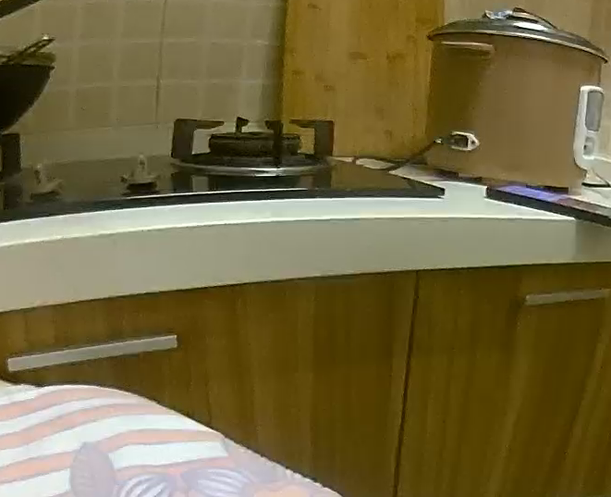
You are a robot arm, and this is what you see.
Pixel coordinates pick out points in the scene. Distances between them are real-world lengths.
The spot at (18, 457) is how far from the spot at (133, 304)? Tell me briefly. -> About 16.1 centimetres.
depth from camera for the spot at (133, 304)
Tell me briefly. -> Roughly 43.6 centimetres.
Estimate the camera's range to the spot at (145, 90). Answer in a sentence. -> Its depth is about 93.9 centimetres.
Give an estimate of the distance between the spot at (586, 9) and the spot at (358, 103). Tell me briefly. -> Roughly 67.6 centimetres.
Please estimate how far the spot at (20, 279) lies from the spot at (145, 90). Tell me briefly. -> About 62.6 centimetres.
